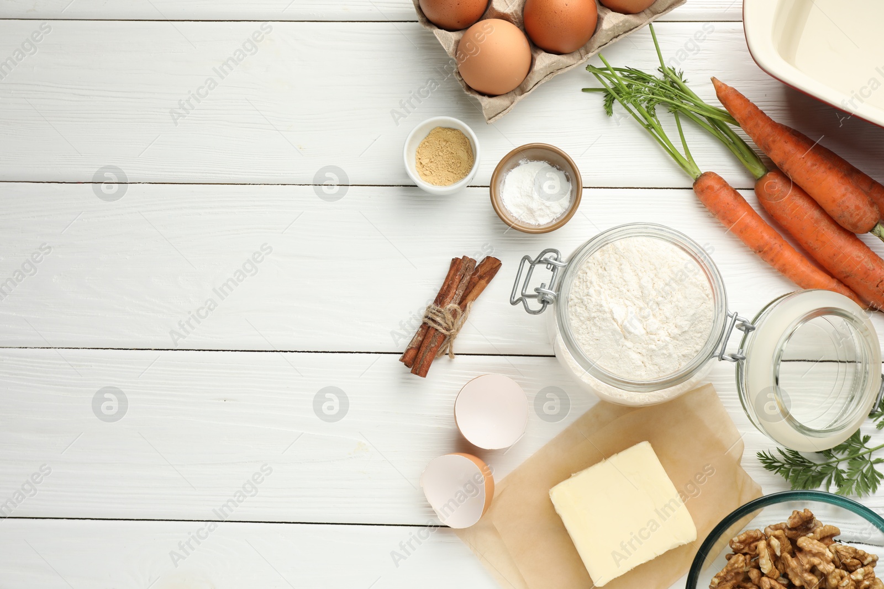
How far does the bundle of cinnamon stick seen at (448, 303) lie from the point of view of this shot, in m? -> 0.474 m
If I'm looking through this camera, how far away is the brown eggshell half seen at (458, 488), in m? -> 0.465 m
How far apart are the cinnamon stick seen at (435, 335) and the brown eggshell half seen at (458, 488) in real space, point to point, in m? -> 0.102 m
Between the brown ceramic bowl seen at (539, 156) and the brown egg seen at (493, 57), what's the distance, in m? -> 0.073 m
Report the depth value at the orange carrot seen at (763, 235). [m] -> 0.472 m
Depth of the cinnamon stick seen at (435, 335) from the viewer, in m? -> 0.473 m
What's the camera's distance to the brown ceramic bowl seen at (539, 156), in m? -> 0.476 m
